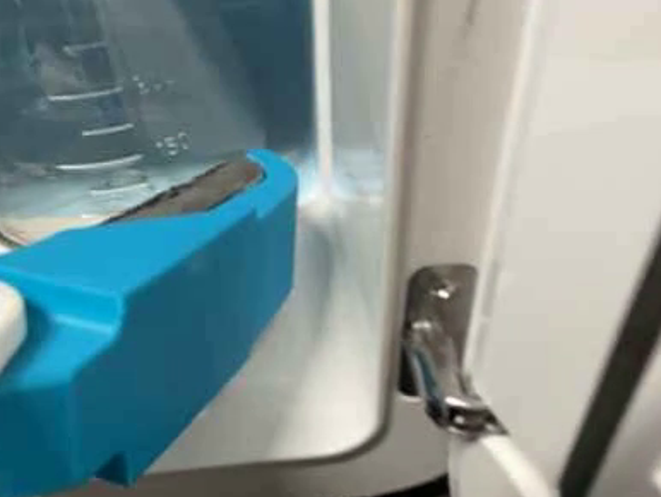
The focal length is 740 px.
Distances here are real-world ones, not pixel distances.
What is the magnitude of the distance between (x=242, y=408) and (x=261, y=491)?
19mm

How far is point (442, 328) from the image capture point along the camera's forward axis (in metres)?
0.13

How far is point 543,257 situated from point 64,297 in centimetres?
5.9

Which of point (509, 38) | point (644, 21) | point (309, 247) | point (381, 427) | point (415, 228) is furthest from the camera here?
point (309, 247)

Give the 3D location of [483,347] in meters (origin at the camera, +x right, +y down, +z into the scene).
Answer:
(0.024, 0.016, 0.118)

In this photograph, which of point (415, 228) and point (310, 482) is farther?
point (310, 482)

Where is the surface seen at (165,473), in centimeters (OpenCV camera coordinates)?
(-3.5, 4.7, 15.5)

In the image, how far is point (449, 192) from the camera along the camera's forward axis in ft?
0.37

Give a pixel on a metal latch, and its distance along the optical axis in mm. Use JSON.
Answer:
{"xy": [440, 355], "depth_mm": 130}

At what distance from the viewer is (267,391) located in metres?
0.17

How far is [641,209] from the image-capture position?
0.08 metres

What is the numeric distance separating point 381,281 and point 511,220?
3.2 cm

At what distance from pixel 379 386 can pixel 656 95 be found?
3.34 inches

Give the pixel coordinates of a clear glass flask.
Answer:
(108, 65)

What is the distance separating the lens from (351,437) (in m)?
0.16

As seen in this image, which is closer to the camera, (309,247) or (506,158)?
(506,158)

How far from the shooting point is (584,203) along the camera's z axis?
0.09 m

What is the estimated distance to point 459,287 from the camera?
0.420 feet

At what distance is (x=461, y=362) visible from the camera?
12.8 centimetres
